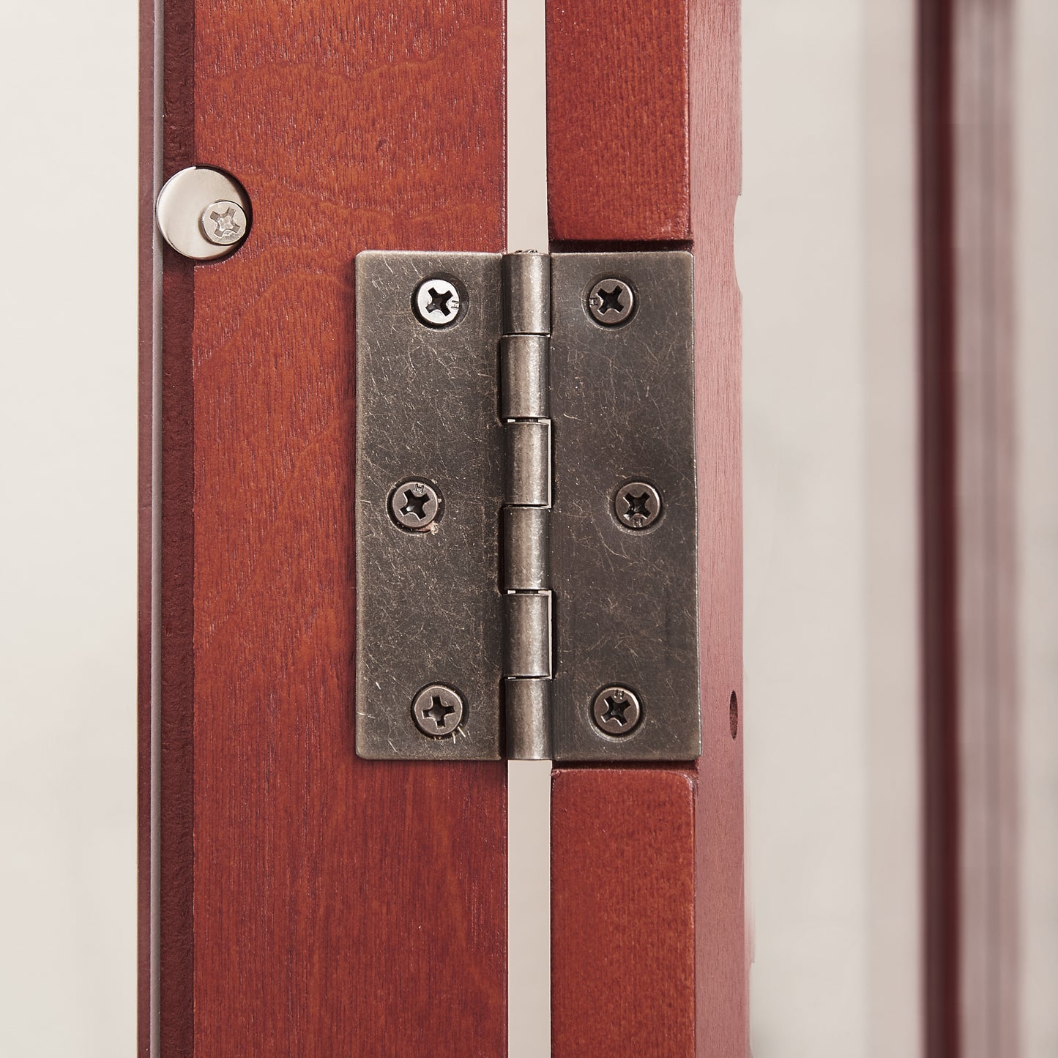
How long would the metal hinge at pixel (525, 504) be if I held it up to a ruler, in cm?
It's about 7.5 centimetres long.
What would you say the width of the round metal disc at pixel (192, 209) is, in cm?
My estimate is 1.4 centimetres.
Would you mind estimating how wide the metal hinge at pixel (525, 504) is, in cm?
Around 5.1 centimetres, I'd say.
Report the depth value at the round metal disc at pixel (192, 209). (in cm)
About 24.4 centimetres from the camera.
